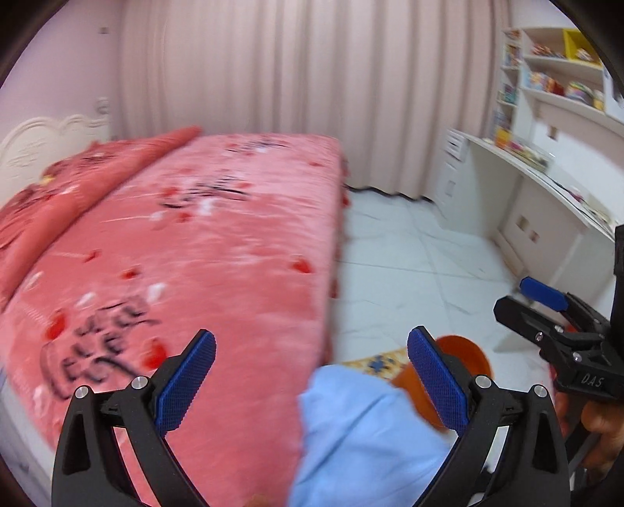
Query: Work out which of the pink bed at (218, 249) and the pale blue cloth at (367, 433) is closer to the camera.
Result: the pale blue cloth
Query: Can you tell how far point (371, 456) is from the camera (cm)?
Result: about 19.0 cm
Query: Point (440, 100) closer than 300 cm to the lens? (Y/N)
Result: Y
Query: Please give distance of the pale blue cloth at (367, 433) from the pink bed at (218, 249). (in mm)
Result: about 408 mm
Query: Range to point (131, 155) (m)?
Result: about 0.866 m
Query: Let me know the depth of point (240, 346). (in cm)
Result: about 30.4 cm
